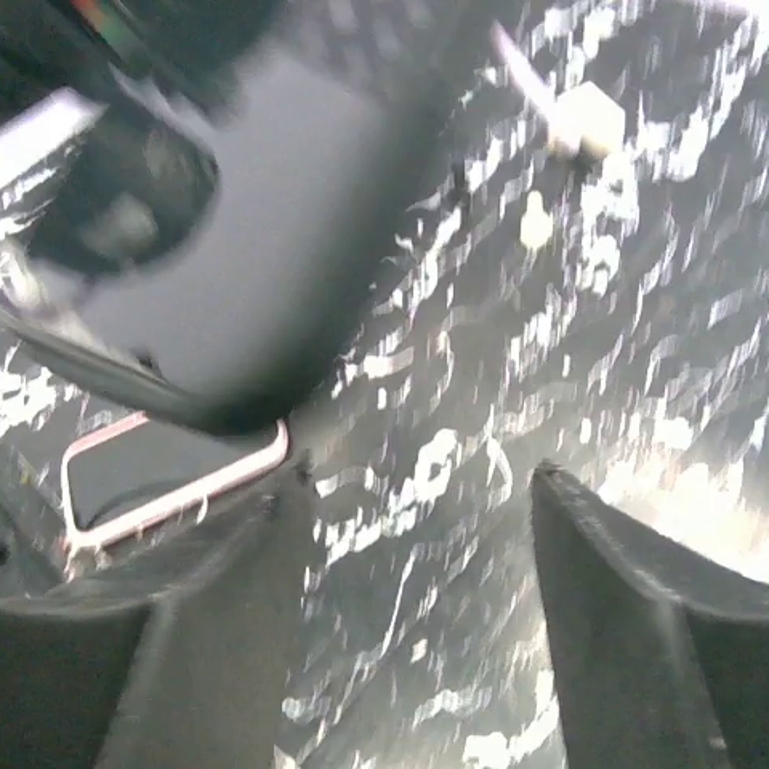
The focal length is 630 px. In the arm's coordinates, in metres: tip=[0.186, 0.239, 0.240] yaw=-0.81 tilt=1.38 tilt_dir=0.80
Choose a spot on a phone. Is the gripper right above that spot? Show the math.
Phone: at (133, 473)
Spot straight below the gripper: (502, 626)
Error right in the picture ≈ -0.247 m
Error up in the picture ≈ 0.104 m
Picture right, in the arm's axes = (cos(yaw), sin(yaw)) = (cos(-0.81), sin(-0.81)) = (0.689, -0.724)
Picture up, in the arm's axes = (-sin(yaw), cos(yaw)) = (0.724, 0.689)
Move = error right · picture right + error up · picture up = -0.247 · (0.689, -0.724) + 0.104 · (0.724, 0.689) = (-0.095, 0.250) m
Target = tip + move = (0.186, 0.239) + (-0.095, 0.250) = (0.091, 0.489) m
Length of the move = √((-0.095)² + 0.250²) = 0.267 m
Lined up (within 0.02 m)? 0.267 ≥ 0.02, so no
